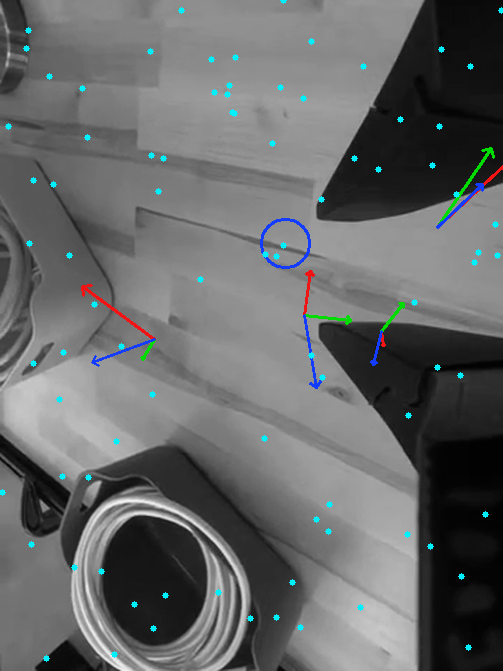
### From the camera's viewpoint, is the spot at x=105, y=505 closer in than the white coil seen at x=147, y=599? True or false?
True.

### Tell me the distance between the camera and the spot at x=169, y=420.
The depth of the spot at x=169, y=420 is 16.0 inches.

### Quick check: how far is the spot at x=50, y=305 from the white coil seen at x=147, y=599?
The distance of the spot at x=50, y=305 from the white coil seen at x=147, y=599 is about 11.0 inches.

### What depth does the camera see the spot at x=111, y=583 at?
From where the picture was taken, the spot at x=111, y=583 is about 16.5 inches away.

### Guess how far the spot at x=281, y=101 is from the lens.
From where the picture was taken, the spot at x=281, y=101 is about 10.4 inches away.

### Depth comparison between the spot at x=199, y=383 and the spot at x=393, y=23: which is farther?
As for the spot at x=199, y=383 and the spot at x=393, y=23, the farther away is the spot at x=199, y=383.

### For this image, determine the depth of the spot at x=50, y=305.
In camera coordinates, the spot at x=50, y=305 has a depth of 14.3 inches.

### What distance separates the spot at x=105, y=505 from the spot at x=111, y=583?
As the crow flies, the spot at x=105, y=505 to the spot at x=111, y=583 is 4.3 inches.

